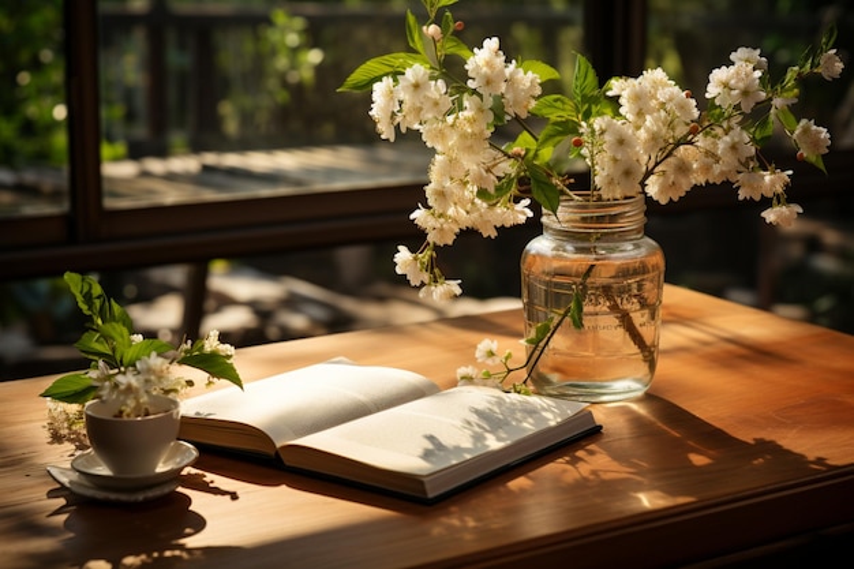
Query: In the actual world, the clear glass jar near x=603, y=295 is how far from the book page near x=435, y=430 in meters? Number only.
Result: 0.2
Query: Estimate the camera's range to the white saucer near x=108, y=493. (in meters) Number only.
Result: 1.3
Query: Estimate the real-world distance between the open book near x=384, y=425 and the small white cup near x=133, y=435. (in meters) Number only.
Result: 0.2
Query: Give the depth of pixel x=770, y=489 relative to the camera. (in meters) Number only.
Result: 1.4
